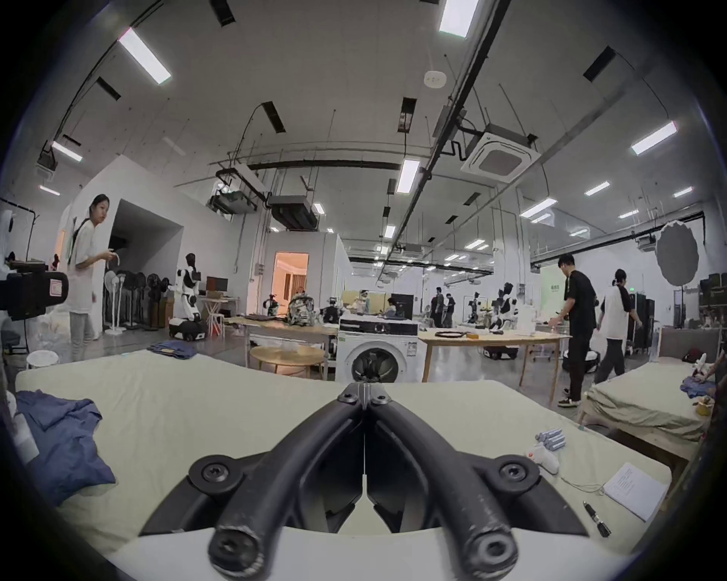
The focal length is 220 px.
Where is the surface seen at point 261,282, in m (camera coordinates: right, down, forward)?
(-3.263, -0.259, 6.431)

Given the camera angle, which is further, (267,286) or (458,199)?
(458,199)

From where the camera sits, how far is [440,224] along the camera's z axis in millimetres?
8756

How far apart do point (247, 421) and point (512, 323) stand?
14.938 feet

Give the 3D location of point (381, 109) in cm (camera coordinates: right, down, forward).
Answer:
(41.1, -412.8, 375.3)

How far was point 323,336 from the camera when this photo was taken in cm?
162.7

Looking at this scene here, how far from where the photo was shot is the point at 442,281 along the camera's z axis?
26.661ft

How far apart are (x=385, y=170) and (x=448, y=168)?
81.02 inches

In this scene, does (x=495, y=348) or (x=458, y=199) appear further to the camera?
(x=458, y=199)

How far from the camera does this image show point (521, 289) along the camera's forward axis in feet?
18.11

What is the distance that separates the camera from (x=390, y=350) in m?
1.52

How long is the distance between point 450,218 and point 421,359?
868.0cm

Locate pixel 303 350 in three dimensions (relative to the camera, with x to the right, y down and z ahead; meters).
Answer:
(-0.611, 0.609, 2.089)

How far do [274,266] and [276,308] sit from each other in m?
3.24

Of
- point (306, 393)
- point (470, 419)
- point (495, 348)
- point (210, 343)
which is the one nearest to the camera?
point (470, 419)

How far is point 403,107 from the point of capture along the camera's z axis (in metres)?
3.61

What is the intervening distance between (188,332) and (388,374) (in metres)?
3.39

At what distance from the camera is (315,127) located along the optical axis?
4386 mm

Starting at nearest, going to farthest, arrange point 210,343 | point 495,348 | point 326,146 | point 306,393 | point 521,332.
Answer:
1. point 306,393
2. point 521,332
3. point 210,343
4. point 495,348
5. point 326,146

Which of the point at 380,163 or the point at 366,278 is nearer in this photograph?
the point at 380,163

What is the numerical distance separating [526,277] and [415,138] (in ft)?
17.30

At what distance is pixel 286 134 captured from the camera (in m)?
4.59

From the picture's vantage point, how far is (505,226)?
5765 mm
